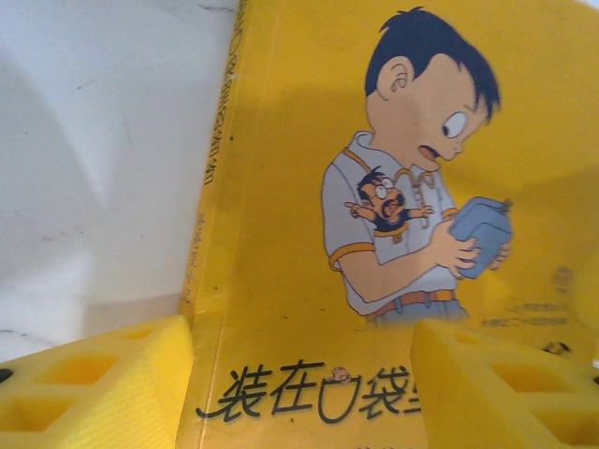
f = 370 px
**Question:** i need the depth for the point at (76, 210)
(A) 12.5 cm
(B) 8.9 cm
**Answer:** B

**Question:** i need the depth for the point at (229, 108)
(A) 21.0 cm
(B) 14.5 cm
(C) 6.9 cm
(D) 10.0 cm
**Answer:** D

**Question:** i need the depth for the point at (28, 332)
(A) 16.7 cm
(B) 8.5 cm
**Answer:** B

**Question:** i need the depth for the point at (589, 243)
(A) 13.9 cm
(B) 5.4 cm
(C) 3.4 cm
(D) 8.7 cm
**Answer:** A

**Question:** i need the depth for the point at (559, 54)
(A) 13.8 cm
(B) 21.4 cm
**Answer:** A

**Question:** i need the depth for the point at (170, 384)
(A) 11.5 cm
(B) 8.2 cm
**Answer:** B

